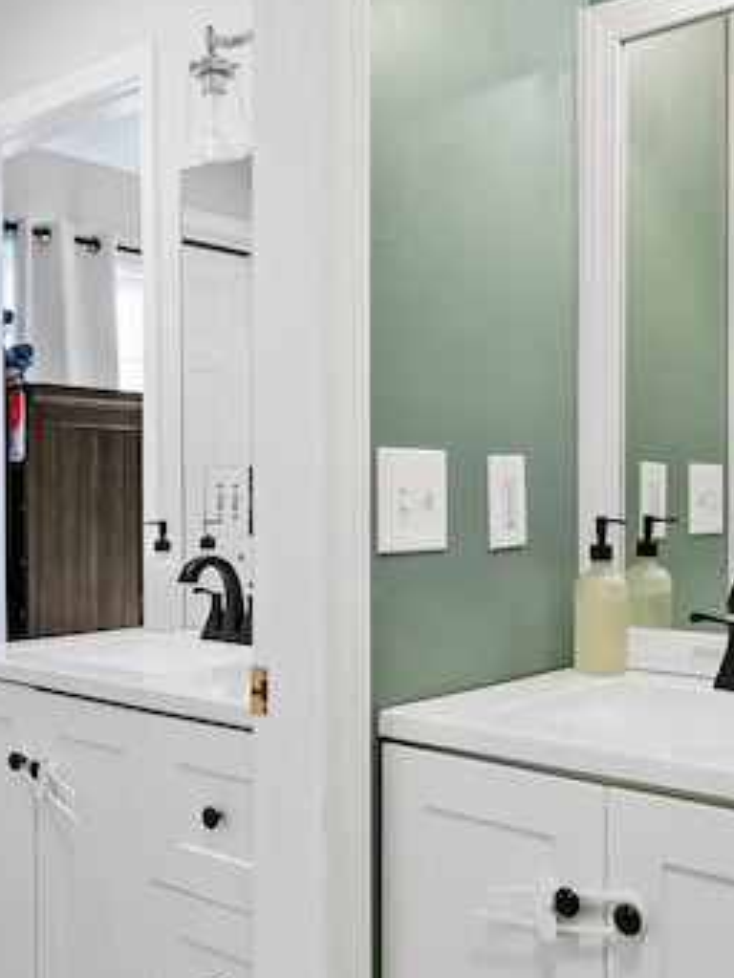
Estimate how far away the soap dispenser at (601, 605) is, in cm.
156.0
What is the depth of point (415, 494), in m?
1.332
